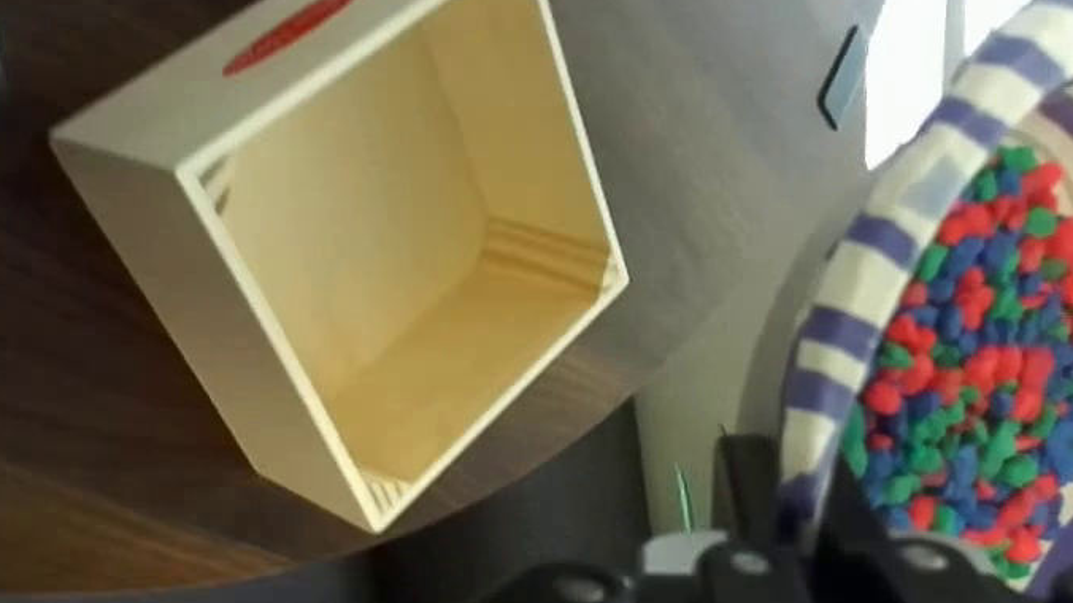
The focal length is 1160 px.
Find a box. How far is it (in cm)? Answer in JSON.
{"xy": [161, 284], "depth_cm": 32.4}
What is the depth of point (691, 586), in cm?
13.0
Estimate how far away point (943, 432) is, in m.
0.204
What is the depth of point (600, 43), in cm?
46.4
